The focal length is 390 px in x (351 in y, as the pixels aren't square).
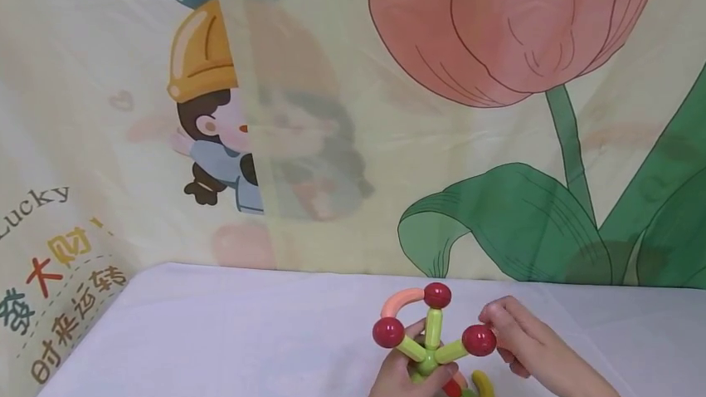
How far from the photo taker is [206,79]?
50.2 cm

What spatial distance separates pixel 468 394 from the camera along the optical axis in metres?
0.468

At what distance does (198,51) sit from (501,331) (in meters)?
0.488

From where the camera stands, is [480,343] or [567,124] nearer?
[480,343]

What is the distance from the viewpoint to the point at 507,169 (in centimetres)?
52.9

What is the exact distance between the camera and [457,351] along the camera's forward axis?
428 mm

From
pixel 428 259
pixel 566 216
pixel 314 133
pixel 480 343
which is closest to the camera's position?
pixel 480 343

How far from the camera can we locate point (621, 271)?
0.622 metres

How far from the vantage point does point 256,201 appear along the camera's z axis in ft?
2.011

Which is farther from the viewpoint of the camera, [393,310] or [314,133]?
[314,133]

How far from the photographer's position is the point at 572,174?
0.528 meters

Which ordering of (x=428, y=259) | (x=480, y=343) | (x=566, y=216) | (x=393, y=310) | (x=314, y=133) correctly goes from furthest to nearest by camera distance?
1. (x=428, y=259)
2. (x=566, y=216)
3. (x=314, y=133)
4. (x=393, y=310)
5. (x=480, y=343)

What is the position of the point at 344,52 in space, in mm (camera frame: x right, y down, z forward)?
(-9, -180, 439)

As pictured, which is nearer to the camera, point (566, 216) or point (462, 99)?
point (462, 99)

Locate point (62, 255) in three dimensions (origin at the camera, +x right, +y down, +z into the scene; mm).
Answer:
(-469, 104, 670)

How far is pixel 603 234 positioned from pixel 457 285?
249 mm

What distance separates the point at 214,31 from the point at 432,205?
37.2cm

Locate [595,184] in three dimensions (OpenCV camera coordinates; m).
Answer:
(0.352, -0.023, 0.542)

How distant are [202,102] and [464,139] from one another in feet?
1.128

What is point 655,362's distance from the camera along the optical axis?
50.6 centimetres

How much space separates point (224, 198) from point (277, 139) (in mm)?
163

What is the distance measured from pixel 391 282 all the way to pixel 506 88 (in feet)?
1.333

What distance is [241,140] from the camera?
1.796 feet
